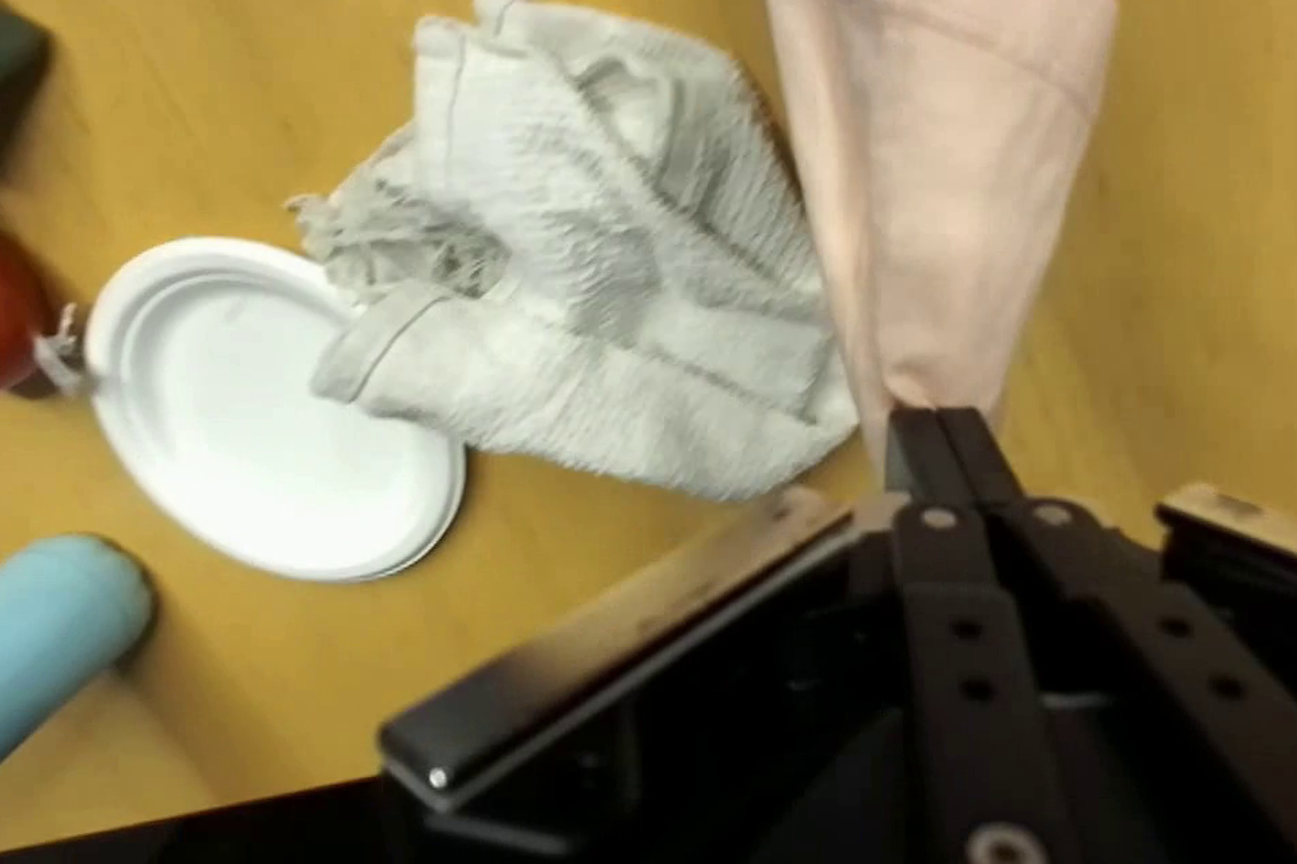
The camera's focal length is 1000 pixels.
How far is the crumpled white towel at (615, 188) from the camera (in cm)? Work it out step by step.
True span ≈ 15.2 cm
Edges: (528, 454), (668, 30)
Span in the image = √((668 - 528)² + (454 - 30)²) = 447 px
Depth = focal length · true span / span in the image = 1000 · 15.2 / 447 = 34.0 cm
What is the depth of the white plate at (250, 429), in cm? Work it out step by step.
True span ≈ 17.1 cm
Edges: (134, 258), (388, 575)
Span in the image = √((388 - 134)² + (575 - 258)²) = 406 px
Depth = focal length · true span / span in the image = 1000 · 17.1 / 406 = 42.1 cm
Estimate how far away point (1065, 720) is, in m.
0.09
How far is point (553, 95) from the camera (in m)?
0.32
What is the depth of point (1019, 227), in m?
0.17
